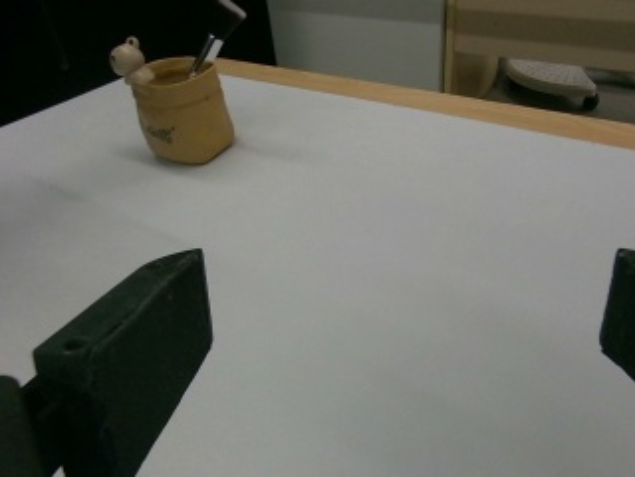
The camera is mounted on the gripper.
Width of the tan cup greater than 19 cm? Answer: No
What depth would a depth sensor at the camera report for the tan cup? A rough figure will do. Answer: That's 36 cm.
